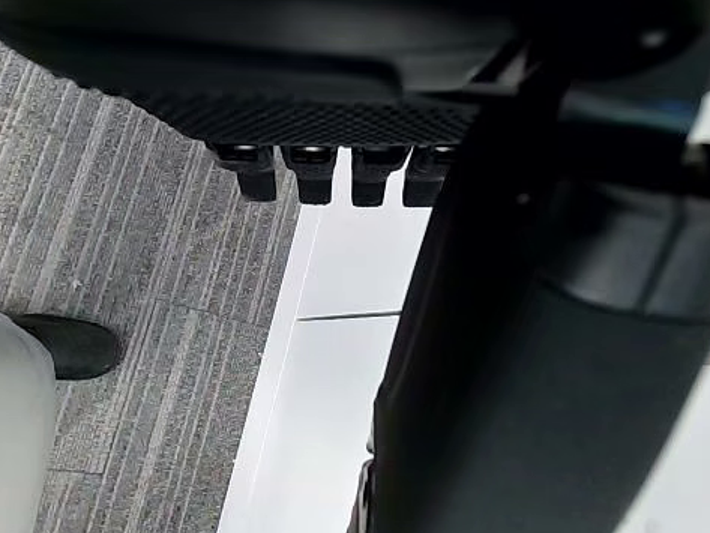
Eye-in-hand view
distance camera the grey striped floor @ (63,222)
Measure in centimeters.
Its depth is about 52.6 cm.
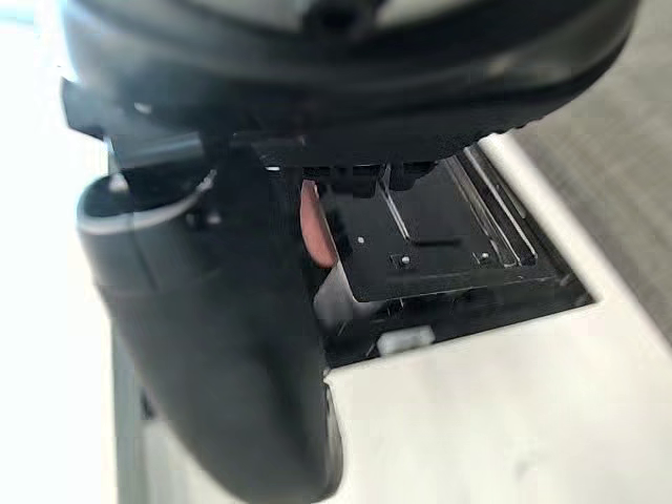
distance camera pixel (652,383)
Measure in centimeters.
Its depth is about 40.2 cm.
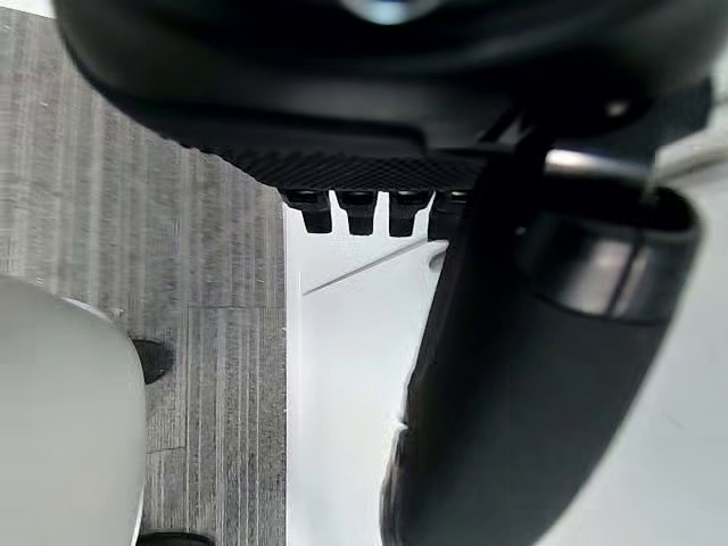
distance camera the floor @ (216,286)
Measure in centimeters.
Its depth is about 57.0 cm.
